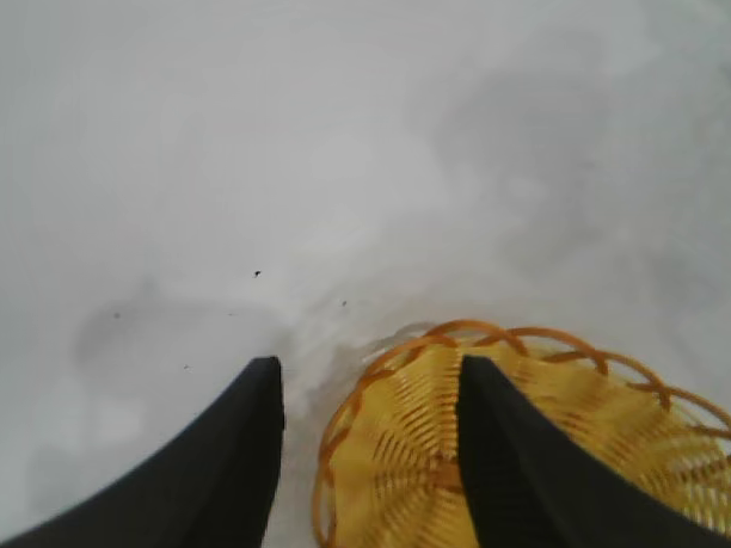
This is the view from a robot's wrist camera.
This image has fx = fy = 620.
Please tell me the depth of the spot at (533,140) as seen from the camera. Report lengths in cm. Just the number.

28.0

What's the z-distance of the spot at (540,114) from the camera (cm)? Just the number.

28.3

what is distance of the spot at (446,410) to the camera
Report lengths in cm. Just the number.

23.3

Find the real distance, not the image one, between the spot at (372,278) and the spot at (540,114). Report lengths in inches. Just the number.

4.4

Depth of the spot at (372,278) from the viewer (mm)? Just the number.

262

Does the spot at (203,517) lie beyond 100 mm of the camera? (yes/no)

No

